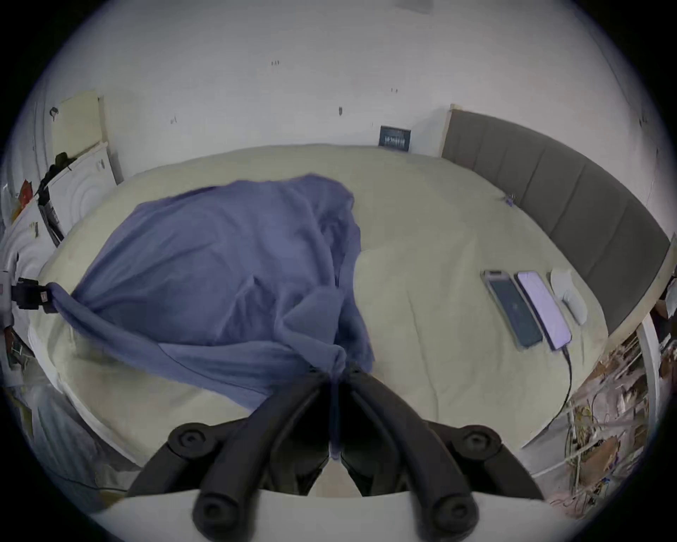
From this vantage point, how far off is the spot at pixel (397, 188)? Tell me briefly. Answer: 0.459 meters or so.
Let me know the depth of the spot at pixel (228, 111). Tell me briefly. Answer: 0.719 meters.
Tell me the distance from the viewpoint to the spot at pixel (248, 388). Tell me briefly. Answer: Its depth is about 0.148 meters.
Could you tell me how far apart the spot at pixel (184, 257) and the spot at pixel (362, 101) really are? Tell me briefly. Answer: Around 1.055 meters, point to point.
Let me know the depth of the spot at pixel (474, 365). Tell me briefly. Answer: About 0.178 meters.
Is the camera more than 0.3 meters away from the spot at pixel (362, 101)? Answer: yes
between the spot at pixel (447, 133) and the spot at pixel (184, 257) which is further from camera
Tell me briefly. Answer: Probably the spot at pixel (447, 133).
